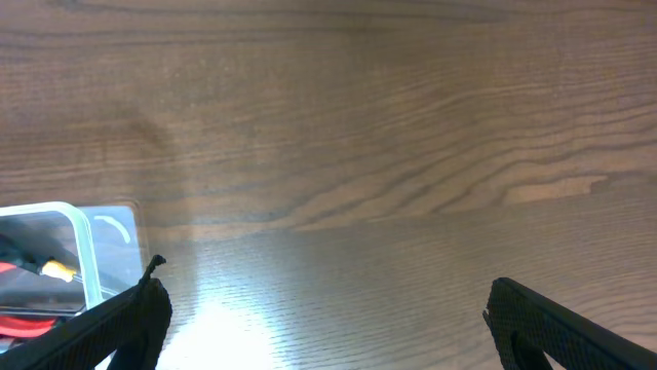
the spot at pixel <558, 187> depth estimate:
35.6cm
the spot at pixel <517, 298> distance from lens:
8.1cm
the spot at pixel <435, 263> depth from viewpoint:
34.6cm
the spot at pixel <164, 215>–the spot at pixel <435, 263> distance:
27.7cm
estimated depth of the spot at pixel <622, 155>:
36.2cm
